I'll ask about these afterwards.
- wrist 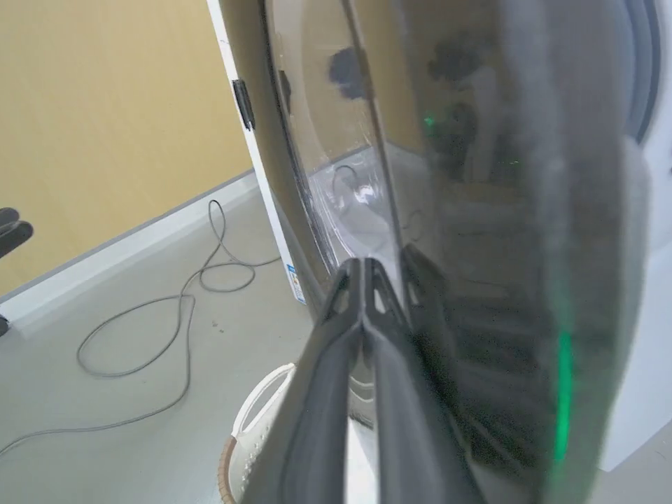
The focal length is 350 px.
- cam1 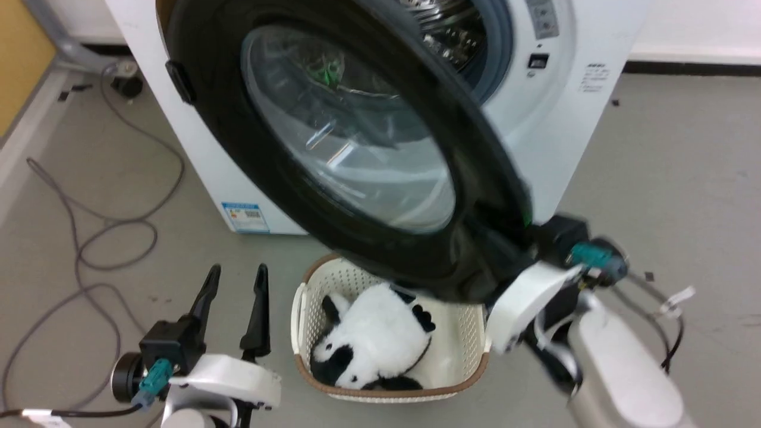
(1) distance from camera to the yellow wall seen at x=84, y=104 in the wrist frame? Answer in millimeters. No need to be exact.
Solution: 839
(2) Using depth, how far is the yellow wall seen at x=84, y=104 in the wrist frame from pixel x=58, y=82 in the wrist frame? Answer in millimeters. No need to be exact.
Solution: 64
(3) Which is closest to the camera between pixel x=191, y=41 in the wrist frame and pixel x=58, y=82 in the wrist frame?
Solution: pixel x=58, y=82 in the wrist frame
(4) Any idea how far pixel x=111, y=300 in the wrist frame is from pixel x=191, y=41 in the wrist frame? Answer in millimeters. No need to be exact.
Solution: 731
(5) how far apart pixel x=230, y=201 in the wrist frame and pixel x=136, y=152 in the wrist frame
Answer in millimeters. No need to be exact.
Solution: 331
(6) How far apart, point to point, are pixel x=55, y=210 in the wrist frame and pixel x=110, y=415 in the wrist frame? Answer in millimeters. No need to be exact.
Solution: 542
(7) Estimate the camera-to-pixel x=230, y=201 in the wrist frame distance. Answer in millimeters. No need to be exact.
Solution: 1220
